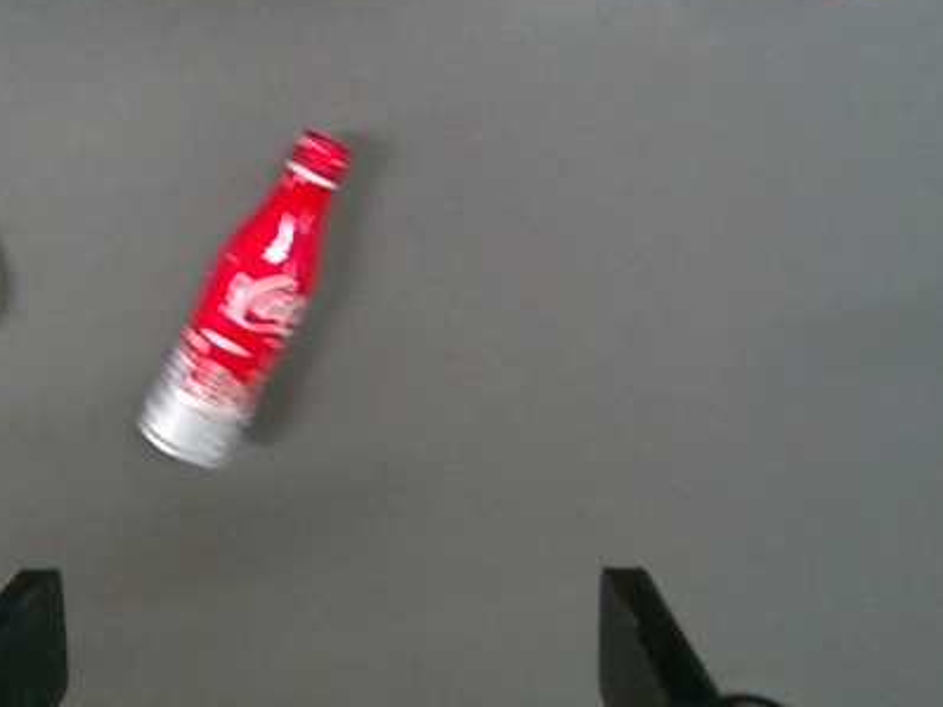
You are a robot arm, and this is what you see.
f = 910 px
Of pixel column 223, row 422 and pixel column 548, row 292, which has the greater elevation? Pixel column 223, row 422
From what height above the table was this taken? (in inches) 19.8 in
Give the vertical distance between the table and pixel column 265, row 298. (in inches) 1.4 in
